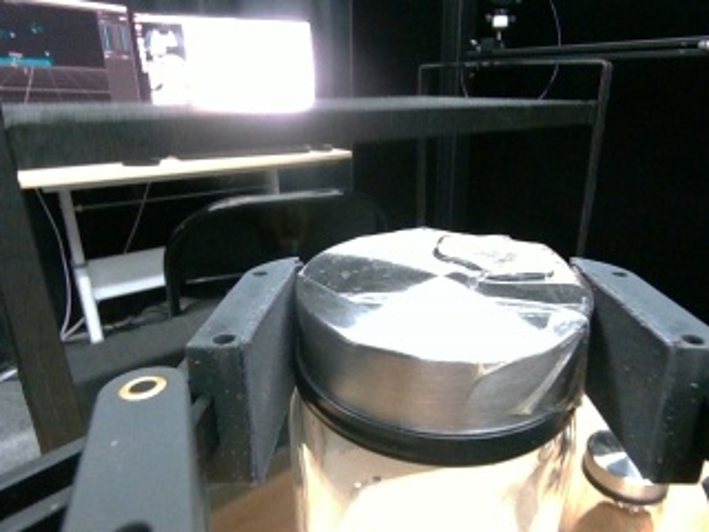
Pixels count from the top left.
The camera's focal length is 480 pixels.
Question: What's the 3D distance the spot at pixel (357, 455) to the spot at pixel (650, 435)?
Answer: About 0.046 m

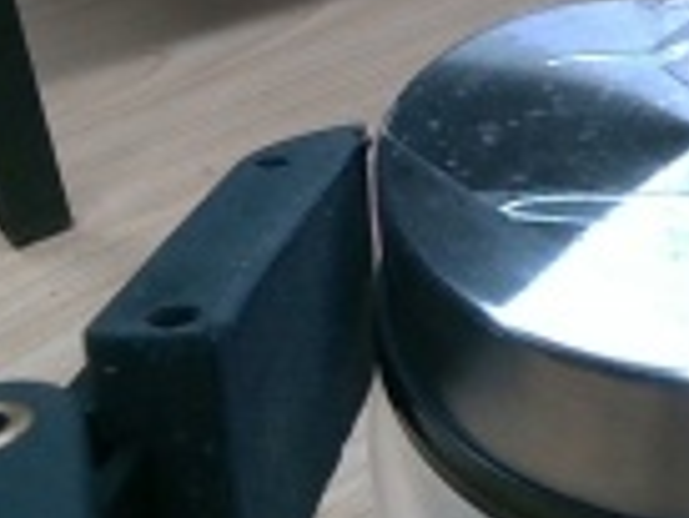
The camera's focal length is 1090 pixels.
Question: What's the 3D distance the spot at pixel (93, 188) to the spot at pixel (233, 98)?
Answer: About 0.035 m

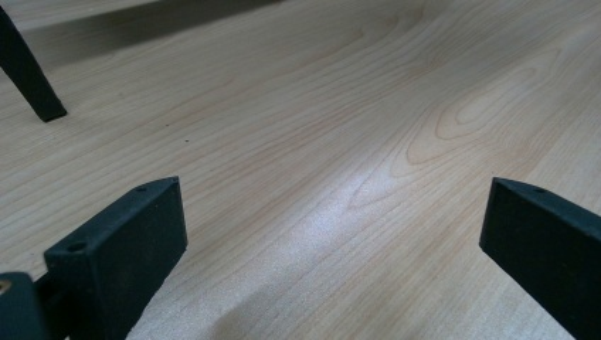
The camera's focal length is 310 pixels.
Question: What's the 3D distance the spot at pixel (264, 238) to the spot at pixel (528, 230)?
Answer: About 0.085 m

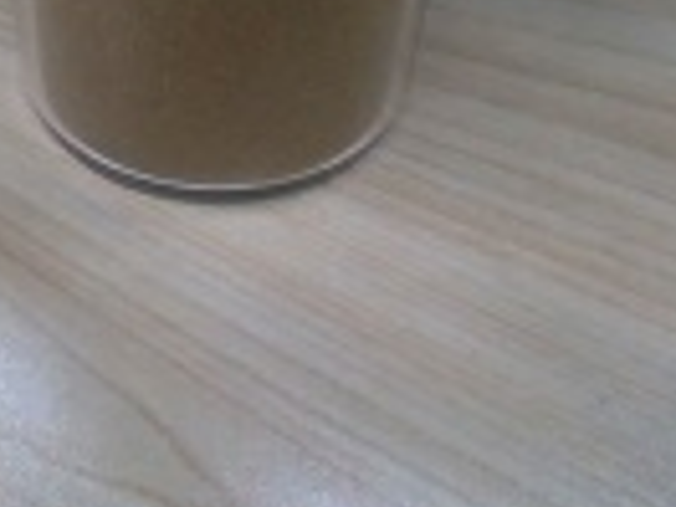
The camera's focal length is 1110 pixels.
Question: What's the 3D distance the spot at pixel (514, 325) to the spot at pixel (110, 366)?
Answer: About 0.042 m

